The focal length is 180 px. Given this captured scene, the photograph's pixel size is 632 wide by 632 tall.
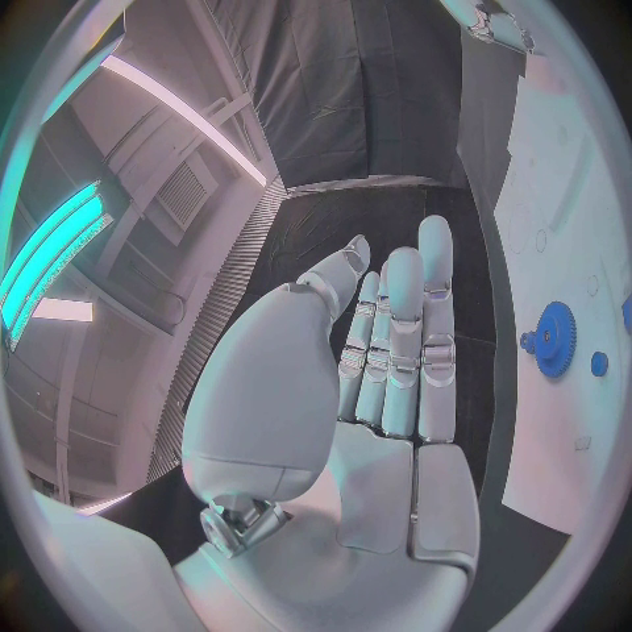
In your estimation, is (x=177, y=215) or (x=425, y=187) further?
(x=177, y=215)

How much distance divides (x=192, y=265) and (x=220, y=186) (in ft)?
2.41

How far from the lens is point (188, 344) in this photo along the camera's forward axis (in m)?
1.05

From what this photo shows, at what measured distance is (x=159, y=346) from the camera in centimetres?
103.3

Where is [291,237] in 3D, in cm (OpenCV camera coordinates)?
(-16.5, -38.2, 101.5)

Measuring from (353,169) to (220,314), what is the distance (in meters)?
1.10

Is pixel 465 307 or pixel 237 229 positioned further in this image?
pixel 237 229

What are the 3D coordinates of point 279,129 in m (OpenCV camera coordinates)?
(-0.237, -0.905, 0.832)

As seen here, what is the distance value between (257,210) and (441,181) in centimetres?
134.2

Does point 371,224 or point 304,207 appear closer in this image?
point 371,224

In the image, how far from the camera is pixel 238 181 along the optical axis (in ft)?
5.27

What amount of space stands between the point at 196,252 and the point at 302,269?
1086 mm

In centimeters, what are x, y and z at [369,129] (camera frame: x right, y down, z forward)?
(28.5, -85.9, 78.1)

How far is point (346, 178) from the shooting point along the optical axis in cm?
100.6

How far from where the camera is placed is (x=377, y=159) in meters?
0.90

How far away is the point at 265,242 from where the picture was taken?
108.4 centimetres

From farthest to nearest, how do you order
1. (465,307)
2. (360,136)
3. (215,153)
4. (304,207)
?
(215,153) > (304,207) > (360,136) > (465,307)

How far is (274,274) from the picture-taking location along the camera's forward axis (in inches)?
37.90

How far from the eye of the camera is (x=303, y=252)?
3.104 feet

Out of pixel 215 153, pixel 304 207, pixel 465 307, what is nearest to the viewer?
pixel 465 307

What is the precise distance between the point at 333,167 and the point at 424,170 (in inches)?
22.67

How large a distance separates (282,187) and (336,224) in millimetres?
660

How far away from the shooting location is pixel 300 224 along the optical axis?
3.376 ft
